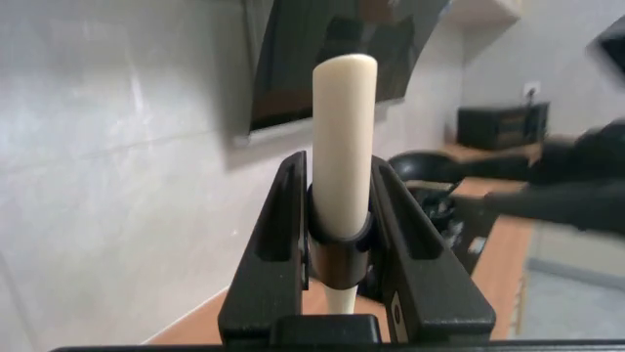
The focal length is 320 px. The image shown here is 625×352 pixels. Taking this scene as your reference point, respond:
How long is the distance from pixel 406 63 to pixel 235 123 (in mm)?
616

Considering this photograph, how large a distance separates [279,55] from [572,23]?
1.689 meters

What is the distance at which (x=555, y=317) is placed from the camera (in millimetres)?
1405

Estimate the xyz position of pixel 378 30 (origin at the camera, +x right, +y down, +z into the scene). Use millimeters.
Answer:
(173, -377, 800)

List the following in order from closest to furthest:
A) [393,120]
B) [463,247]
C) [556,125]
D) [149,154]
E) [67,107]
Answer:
[67,107]
[149,154]
[463,247]
[393,120]
[556,125]

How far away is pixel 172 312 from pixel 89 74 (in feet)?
1.637

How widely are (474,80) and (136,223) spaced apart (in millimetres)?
1918

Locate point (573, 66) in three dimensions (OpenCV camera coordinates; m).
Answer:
(1.317, -0.561, 1.559)

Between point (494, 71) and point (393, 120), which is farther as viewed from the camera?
point (494, 71)

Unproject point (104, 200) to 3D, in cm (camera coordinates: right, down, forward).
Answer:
(-35.9, 3.7, 55.3)

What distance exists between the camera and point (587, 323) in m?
1.372

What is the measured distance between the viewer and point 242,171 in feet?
2.631

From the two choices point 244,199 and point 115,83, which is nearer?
point 115,83

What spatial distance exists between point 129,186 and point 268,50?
35.6 centimetres

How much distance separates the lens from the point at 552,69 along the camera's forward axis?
1615mm

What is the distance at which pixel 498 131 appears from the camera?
5.272 ft

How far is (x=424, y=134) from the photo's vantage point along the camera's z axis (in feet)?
5.137

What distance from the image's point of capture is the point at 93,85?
512 mm

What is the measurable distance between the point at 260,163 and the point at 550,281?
1.650 meters

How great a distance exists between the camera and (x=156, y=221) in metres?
0.636

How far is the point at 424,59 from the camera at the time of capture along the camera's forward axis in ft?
4.639

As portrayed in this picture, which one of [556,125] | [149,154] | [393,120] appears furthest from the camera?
[556,125]

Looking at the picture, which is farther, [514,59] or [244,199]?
[514,59]
